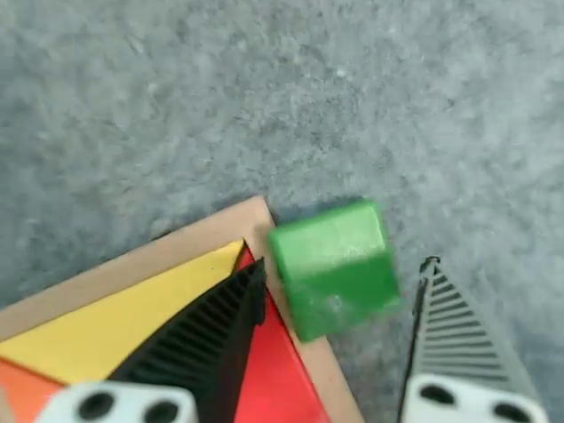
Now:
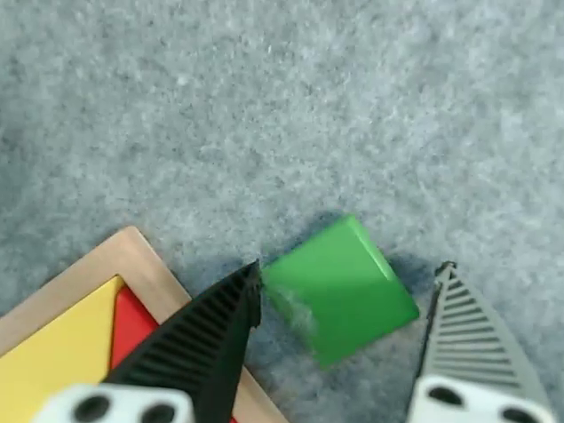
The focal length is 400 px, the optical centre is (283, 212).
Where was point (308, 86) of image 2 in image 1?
[451, 99]
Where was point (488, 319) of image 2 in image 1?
on the gripper
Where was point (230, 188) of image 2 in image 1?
[356, 178]
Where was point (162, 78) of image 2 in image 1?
[318, 67]
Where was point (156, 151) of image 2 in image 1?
[296, 132]
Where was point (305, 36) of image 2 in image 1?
[458, 54]
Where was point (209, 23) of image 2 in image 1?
[374, 25]
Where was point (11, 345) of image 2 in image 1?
[116, 289]
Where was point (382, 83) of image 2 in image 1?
[517, 109]
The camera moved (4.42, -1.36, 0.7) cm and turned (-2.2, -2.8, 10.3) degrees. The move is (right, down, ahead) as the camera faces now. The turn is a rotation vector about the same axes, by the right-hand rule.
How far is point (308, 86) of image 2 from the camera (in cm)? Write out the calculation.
Match in image 1: (451, 99)
Lens distortion: small
With the camera's turn undone = (451, 99) rotated by (2.2, 2.8, -10.3) degrees = (451, 49)
Shift in x = 451 - 308 = 143 px
Pixels from centre = 451 - 283 = 168 px
Depth = (focal length * move right - pixels from centre * move ahead) / shift = (400 * 4.42 - 168 * 0.7) / 143 = (1768 - 117.6) / 143 = 1650.4 / 143 = 11.5 cm
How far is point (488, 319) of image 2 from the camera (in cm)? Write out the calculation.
Match in image 1: it moves with the camera, so can't triangulate
Estimated depth ~ 9.1 cm
